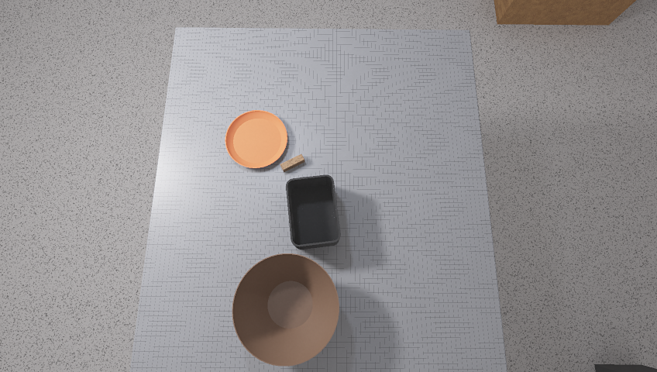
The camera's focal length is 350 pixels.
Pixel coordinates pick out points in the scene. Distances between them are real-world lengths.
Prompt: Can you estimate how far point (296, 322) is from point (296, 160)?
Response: Approx. 31.8 centimeters

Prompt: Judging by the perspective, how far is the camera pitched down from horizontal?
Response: Approx. 75 degrees

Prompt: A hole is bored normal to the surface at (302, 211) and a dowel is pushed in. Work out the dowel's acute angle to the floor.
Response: Approx. 90 degrees

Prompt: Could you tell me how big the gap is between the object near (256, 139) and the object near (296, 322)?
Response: Approx. 20.0 centimeters

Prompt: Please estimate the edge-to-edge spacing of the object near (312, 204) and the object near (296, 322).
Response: Approx. 1.8 centimeters

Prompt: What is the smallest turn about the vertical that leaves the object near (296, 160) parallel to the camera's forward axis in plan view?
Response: Approx. 61 degrees

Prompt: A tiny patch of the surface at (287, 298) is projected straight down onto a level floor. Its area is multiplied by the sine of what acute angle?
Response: Approx. 90 degrees

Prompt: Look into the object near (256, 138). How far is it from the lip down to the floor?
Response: Approx. 1.1 centimeters

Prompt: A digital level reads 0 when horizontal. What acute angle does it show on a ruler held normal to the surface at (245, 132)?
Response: Approx. 90 degrees

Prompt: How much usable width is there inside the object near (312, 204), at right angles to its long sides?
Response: Approx. 8.5 centimeters

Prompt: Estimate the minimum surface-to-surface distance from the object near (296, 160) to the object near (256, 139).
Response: Approx. 1.2 centimeters

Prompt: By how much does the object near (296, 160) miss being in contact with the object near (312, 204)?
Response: Approx. 4.0 centimeters

